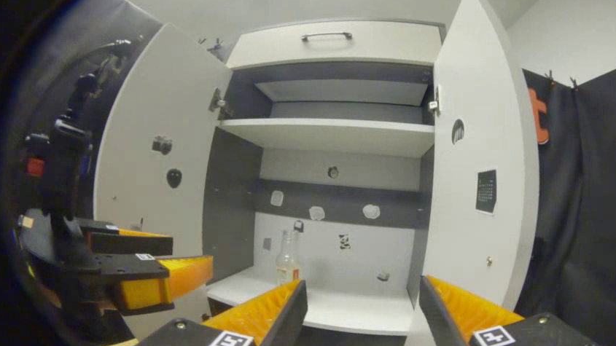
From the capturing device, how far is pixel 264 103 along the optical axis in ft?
2.233

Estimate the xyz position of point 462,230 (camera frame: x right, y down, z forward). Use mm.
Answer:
(162, 70, 201)

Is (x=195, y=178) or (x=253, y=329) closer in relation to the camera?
(x=253, y=329)

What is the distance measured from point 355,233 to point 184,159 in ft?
1.594

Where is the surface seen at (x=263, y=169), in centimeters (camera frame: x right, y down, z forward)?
(-14.0, -1.4, 71.9)

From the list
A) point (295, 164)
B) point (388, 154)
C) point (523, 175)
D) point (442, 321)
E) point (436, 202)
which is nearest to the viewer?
point (442, 321)

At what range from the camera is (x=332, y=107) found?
69.1 centimetres

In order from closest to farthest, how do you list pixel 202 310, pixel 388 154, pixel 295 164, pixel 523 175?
pixel 523 175, pixel 202 310, pixel 388 154, pixel 295 164

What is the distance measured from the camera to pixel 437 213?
306mm

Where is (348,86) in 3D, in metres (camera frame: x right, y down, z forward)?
(0.096, -0.257, 0.562)

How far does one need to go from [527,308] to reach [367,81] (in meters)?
1.151

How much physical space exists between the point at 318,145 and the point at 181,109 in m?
0.355

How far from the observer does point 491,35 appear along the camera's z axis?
0.427 ft

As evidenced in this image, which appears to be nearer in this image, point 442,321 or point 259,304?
point 442,321

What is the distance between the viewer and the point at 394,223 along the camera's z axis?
0.599 meters

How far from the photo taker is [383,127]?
0.391 meters

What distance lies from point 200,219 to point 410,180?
1.801 ft

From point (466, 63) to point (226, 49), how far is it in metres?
1.103

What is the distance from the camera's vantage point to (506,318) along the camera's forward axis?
5.6cm

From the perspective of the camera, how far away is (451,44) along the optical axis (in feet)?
0.852

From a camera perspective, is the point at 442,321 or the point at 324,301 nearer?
the point at 442,321

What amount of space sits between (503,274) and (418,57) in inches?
18.42

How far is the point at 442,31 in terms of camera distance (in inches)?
15.25
